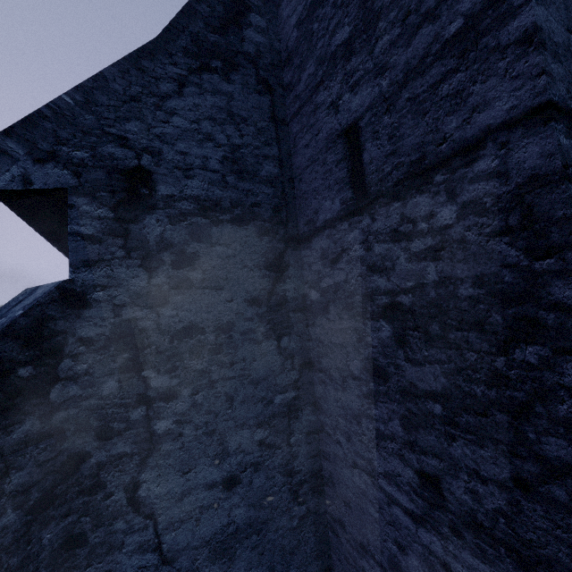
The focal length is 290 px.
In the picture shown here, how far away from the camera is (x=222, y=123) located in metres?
3.36

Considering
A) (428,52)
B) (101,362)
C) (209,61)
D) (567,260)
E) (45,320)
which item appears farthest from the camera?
(209,61)

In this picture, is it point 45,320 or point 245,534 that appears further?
point 245,534

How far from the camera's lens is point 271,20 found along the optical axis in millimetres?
3883

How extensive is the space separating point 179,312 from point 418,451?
7.98ft

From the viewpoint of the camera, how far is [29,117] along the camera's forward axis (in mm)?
2518

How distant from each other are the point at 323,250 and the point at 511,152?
1.84m

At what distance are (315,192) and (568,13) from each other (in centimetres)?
215

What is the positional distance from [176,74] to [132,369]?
3.18 meters

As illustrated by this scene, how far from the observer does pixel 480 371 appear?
1774 mm

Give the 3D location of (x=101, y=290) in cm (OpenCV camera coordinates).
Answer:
(-168, 4, 261)

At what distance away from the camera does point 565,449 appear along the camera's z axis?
1432mm

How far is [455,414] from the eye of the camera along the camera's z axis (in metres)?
1.93

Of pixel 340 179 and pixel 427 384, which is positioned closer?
pixel 427 384

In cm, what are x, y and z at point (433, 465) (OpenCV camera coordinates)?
(107, 131, 209)

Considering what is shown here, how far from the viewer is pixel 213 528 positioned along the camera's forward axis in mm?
2799

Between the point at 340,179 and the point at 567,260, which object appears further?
the point at 340,179

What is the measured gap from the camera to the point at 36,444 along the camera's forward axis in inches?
87.0

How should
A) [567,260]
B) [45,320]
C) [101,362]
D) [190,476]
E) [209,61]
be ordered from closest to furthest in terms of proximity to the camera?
[567,260] < [45,320] < [101,362] < [190,476] < [209,61]

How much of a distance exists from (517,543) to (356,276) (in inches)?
79.7

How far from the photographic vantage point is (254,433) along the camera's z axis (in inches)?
122

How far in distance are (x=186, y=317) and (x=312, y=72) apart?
307cm

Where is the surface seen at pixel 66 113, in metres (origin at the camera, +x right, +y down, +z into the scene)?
(-2.03, -1.60, 2.65)
